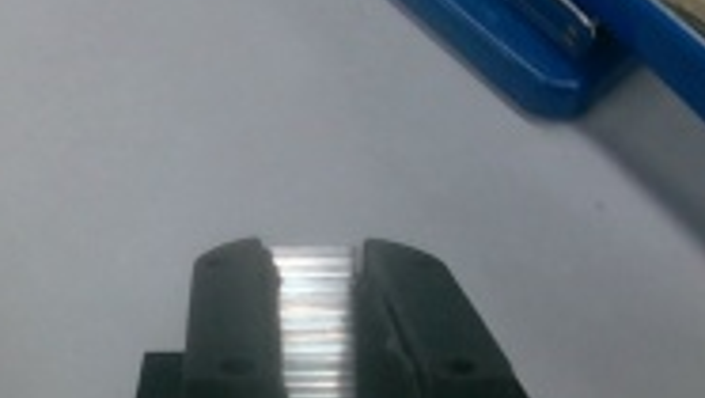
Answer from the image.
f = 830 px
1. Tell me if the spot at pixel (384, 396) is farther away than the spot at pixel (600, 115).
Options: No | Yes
No
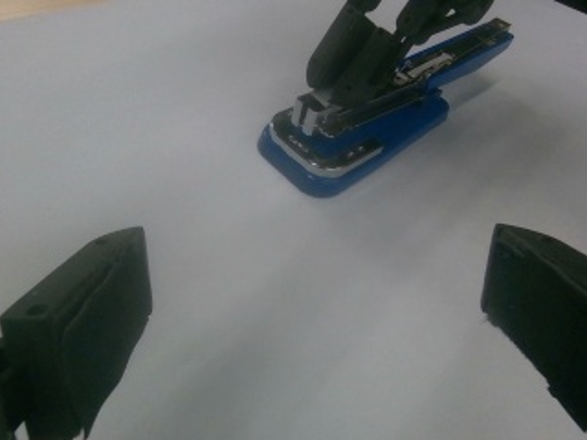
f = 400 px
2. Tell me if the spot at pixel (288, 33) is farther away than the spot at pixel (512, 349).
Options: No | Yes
Yes
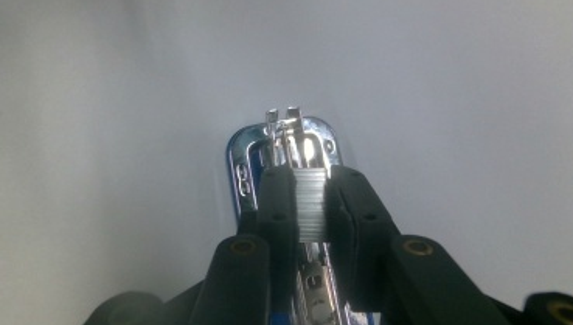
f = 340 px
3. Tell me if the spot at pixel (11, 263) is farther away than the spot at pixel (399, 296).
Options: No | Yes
Yes
